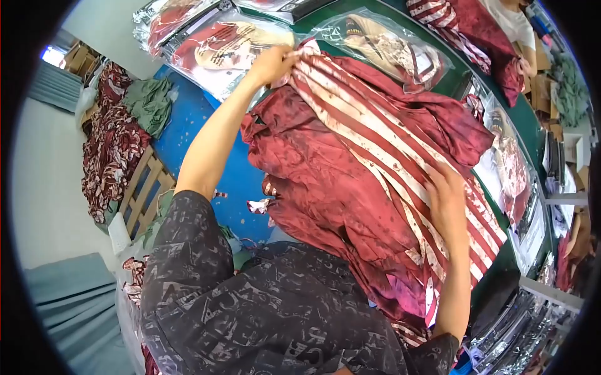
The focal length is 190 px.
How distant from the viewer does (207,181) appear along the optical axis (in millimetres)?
303

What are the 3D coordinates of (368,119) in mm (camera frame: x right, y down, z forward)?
(131, -157, 389)

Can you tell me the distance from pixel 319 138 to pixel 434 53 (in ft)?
1.427

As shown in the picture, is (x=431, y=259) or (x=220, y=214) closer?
(x=431, y=259)

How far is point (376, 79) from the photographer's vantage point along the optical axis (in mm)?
386

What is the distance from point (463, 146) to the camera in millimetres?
354

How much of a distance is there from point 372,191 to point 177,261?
35.4cm

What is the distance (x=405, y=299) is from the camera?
0.474 meters

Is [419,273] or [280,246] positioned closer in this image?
[419,273]

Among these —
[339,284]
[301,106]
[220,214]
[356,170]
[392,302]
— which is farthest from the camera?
[220,214]

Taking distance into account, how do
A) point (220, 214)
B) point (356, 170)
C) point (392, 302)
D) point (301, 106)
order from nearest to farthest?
point (356, 170), point (301, 106), point (392, 302), point (220, 214)

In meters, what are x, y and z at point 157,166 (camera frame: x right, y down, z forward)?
(-1.128, -0.188, 1.110)

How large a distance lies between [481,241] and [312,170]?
513mm

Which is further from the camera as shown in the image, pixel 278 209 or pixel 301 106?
pixel 278 209

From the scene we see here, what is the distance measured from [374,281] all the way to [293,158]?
1.412 ft

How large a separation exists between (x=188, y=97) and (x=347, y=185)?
1561mm

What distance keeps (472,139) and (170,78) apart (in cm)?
213.4

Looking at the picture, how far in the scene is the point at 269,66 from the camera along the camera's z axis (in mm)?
313

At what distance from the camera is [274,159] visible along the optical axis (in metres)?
0.437

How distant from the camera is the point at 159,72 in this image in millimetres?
1200

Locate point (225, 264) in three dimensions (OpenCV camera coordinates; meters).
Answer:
(-0.114, 0.101, 0.234)

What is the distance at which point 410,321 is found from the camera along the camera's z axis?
0.500 meters

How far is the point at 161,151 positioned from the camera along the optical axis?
1.260m
